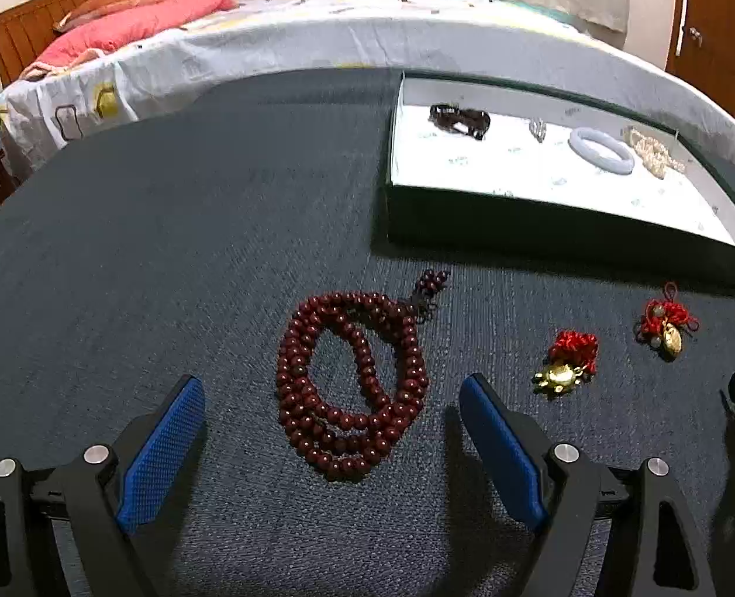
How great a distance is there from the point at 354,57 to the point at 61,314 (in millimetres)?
522

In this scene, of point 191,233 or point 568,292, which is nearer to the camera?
point 568,292

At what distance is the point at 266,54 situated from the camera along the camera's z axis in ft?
1.57

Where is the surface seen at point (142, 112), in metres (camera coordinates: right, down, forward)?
(-0.448, -0.377, 0.553)

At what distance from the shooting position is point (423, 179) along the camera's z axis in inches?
8.62

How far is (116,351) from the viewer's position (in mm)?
139

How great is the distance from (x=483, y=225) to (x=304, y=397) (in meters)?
0.11

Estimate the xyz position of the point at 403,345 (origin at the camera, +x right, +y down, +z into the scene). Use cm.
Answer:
(1.4, 1.8, 14.0)

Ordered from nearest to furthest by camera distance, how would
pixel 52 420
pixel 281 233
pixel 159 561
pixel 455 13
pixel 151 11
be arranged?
pixel 159 561
pixel 52 420
pixel 281 233
pixel 455 13
pixel 151 11

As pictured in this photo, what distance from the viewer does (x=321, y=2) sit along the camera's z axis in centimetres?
79.8

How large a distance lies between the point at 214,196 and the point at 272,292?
10.0 cm

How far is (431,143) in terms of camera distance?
0.832ft

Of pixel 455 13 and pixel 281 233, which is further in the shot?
pixel 455 13

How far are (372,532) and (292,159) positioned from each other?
232 mm

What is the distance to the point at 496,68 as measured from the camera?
1.441 ft

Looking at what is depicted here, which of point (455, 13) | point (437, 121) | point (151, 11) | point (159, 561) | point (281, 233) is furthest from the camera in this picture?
point (151, 11)

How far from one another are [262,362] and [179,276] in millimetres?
73

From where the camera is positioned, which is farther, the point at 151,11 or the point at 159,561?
the point at 151,11

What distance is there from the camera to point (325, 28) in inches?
17.75

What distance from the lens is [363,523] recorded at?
101mm

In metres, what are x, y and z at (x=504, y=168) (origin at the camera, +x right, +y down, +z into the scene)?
(0.100, -0.091, 0.232)

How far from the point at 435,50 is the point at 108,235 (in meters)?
0.50

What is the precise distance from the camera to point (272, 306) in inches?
6.19
